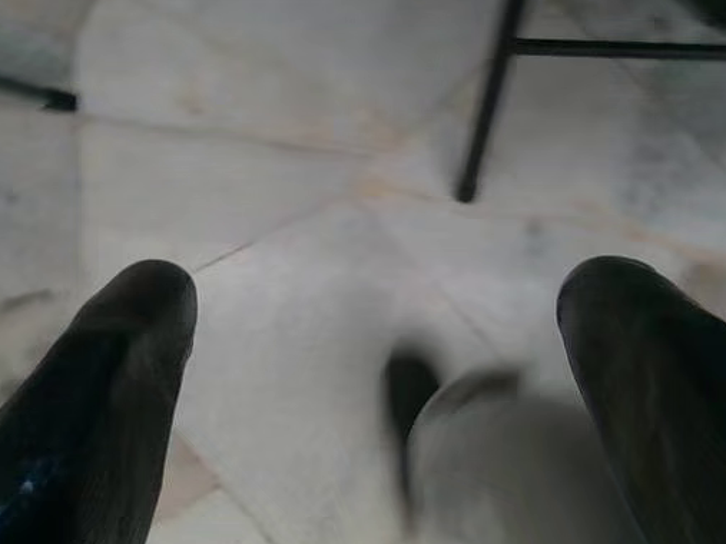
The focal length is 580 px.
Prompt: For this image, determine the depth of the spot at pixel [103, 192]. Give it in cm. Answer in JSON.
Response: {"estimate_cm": 62.4}

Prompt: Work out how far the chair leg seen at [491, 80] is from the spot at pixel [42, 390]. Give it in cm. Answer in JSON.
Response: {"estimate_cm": 48.6}

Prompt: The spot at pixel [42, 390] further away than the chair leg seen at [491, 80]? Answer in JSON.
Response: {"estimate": false}

